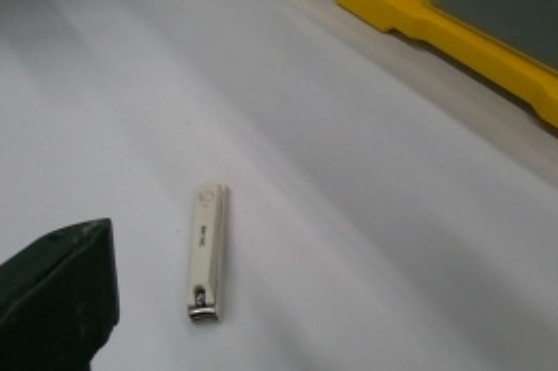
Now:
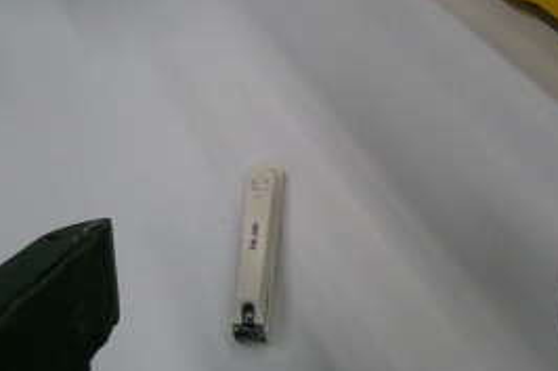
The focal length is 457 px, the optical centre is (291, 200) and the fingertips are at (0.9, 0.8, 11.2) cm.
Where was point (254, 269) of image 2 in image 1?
[203, 260]
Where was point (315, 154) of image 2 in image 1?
[253, 171]
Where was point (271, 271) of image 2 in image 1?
[219, 262]
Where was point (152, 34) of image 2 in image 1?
[109, 89]
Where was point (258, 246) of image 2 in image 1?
[206, 242]
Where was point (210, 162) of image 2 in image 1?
[164, 185]
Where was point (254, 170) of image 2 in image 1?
[201, 187]
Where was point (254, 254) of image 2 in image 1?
[203, 249]
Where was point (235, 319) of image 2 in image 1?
[189, 301]
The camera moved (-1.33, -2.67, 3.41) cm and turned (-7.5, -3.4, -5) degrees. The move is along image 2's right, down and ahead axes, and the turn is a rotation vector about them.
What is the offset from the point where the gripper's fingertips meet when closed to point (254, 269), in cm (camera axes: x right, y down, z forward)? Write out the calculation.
In image 1: (203, 260)
Lens distortion: small
With the camera's turn undone = (203, 260) rotated by (7.5, 3.4, 5) degrees = (229, 193)
Parallax in y = 193 - 269 = -76 px
Pixels from centre = 193 - 200 = -7 px
Depth = (focal length * move down - pixels from centre * move ahead) / parallax = (457 * (-2.67) - (-7) * 3.41) / (-76) = (-1220.19 - (-23.87)) / (-76) = -1196.32 / (-76) = 15.7 cm
Right of the camera = (x - centre x) * depth / focal length = (254 - 291) * 15.7 / 457 = -1.3 cm
Down from the camera = (y - centre y) * depth / focal length = (269 - 200) * 15.7 / 457 = 2.4 cm
From the fingertips = (right, down, depth) - fingertips = (-1.3, 2.4, 15.7) - (0.9, 0.8, 11.2) = (-2.2, 1.6, 4.5) cm
Between the fingers? no
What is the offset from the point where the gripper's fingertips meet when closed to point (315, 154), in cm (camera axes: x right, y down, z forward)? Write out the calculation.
In image 1: (253, 171)
Lens distortion: small
With the camera's turn undone = (253, 171) rotated by (7.5, 3.4, 5) degrees = (285, 108)
Parallax in y = 108 - 154 = -46 px
Pixels from centre = 108 - 200 = -92 px
Depth = (focal length * move down - pixels from centre * move ahead) / parallax = (457 * (-2.67) - (-92) * 3.41) / (-46) = (-1220.19 - (-313.72)) / (-46) = -906.47 / (-46) = 19.7 cm
Right of the camera = (x - centre x) * depth / focal length = (315 - 291) * 19.7 / 457 = 1.0 cm
Down from the camera = (y - centre y) * depth / focal length = (154 - 200) * 19.7 / 457 = -2.0 cm
From the fingertips = (right, down, depth) - fingertips = (1.0, -2.0, 19.7) - (0.9, 0.8, 11.2) = (0.1, -2.8, 8.5) cm
Between the fingers? no
